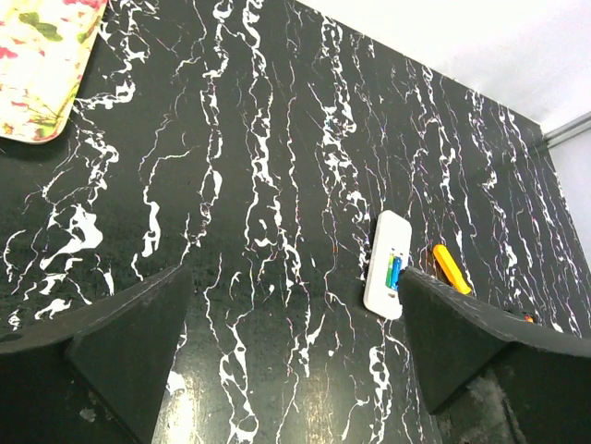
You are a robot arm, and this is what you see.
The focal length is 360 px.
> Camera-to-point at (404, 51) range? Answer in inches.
25.2
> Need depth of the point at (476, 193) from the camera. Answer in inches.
23.7
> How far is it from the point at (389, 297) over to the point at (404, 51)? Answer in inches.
18.4
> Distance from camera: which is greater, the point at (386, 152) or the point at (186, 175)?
point at (386, 152)
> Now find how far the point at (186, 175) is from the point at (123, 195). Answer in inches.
2.5
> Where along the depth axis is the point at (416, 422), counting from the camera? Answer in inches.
15.3
